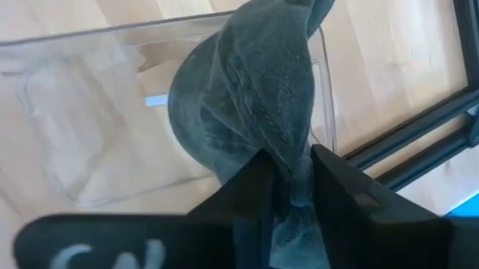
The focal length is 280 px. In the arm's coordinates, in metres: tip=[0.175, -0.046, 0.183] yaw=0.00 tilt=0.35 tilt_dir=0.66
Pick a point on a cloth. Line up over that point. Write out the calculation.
Cloth: at (240, 102)
Where the gripper would land: (228, 104)
Offset right in the image ≈ -0.022 m (measured parallel to the ground, though from here the point appears right of the landing spot)
Offset up in the image ≈ 0.024 m
Image right, in the arm's axes = (cos(yaw), sin(yaw)) = (cos(0.00), sin(0.00)) = (1.000, 0.000)
Image up, in the arm's axes = (-sin(yaw), cos(yaw)) = (0.000, 1.000)
Move = offset right * image right + offset up * image up = -0.022 * (1.000, 0.000) + 0.024 * (0.000, 1.000) = (-0.022, 0.024) m
Target = tip + move = (0.175, -0.046) + (-0.022, 0.024) = (0.153, -0.022) m
Distance to move = sqrt((-0.022)^2 + 0.024^2) = 0.033 m
Lined up before moving (within 0.02 m)? 0.033 >= 0.02, so no
